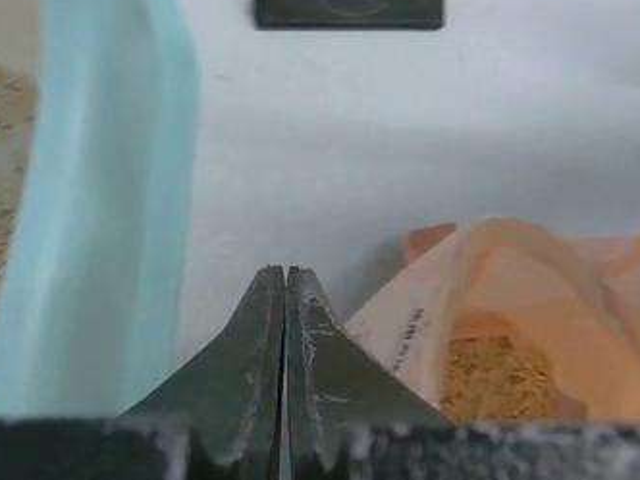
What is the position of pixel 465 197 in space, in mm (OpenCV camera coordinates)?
(72, -22, 375)

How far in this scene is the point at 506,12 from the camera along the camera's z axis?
0.414 metres

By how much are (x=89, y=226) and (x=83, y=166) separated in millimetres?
14

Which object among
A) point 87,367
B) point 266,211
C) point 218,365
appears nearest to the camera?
point 218,365

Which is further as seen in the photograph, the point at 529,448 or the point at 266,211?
the point at 266,211

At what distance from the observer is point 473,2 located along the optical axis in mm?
410

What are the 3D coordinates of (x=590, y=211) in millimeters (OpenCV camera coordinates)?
(139, -15, 392)

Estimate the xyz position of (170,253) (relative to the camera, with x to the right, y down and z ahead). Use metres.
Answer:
(-0.047, 0.004, 0.235)

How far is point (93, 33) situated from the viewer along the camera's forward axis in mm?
181

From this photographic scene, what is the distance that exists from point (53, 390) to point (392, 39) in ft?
0.927

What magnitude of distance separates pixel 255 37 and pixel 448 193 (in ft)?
0.404

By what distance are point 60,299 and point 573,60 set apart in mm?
340

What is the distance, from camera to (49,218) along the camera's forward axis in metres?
0.167

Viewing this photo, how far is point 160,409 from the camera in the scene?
85mm

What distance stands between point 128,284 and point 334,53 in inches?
8.10

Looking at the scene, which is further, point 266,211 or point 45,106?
point 266,211

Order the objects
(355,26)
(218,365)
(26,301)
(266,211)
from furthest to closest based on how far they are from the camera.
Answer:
(355,26) → (266,211) → (26,301) → (218,365)

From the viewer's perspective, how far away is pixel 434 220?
1.204 feet

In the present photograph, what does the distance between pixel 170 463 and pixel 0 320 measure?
13.4 cm

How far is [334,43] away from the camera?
1.247 feet

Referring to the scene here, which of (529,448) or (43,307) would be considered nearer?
(529,448)

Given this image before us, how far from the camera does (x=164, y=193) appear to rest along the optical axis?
0.780ft

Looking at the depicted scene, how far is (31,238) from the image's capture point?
164mm
